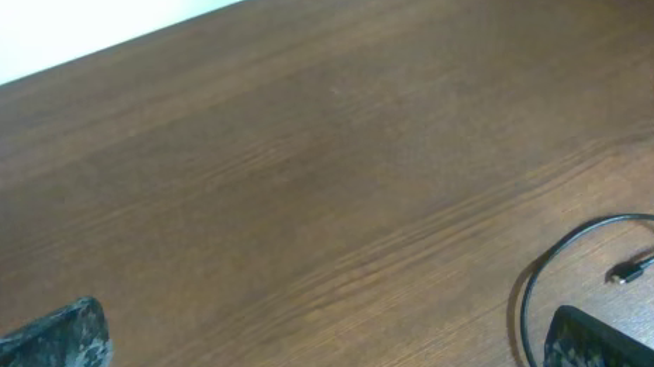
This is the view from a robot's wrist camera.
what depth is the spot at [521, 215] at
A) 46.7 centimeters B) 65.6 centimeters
A
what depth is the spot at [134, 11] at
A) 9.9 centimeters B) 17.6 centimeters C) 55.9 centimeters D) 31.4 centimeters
C
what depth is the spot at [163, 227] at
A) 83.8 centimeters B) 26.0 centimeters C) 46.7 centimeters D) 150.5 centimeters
C
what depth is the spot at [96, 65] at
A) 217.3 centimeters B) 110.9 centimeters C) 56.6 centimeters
C
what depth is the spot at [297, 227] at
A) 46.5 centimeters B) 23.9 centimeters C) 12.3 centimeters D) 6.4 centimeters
A
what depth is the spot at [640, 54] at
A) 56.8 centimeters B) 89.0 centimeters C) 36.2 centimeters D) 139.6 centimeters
A
